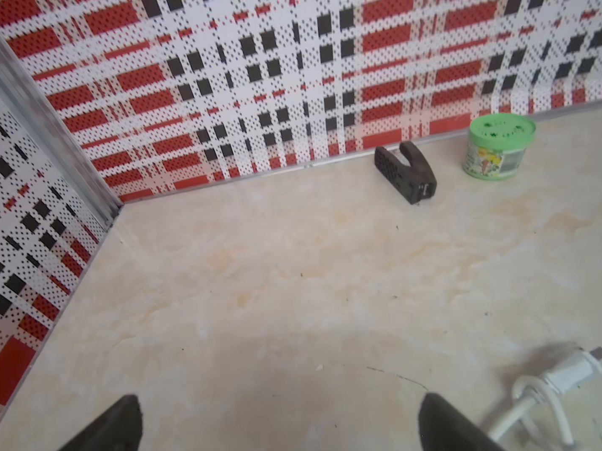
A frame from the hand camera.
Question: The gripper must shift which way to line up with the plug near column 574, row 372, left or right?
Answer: right

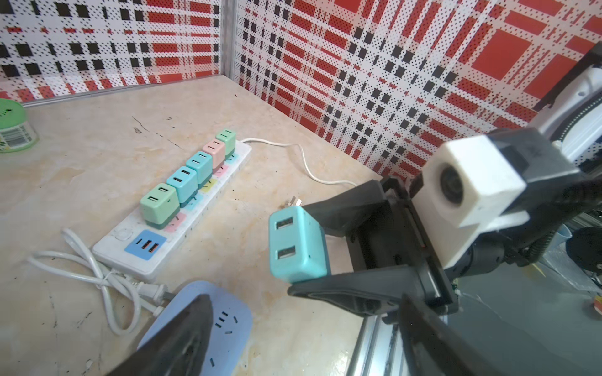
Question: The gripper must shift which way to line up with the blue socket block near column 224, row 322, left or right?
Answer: left

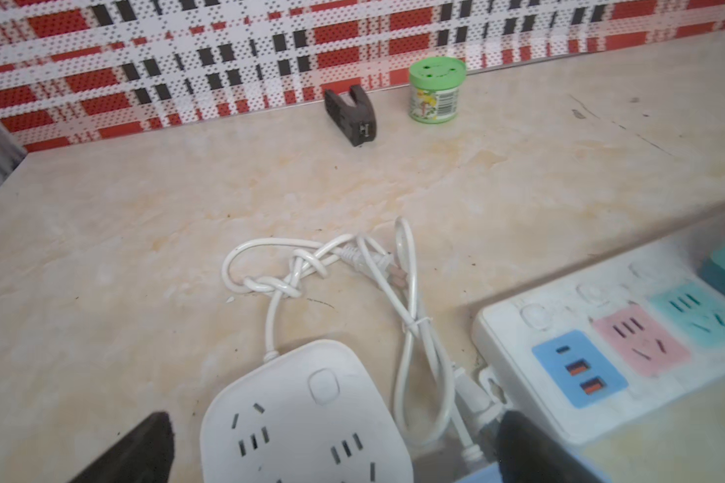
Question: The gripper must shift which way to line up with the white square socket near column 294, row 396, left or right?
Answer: left

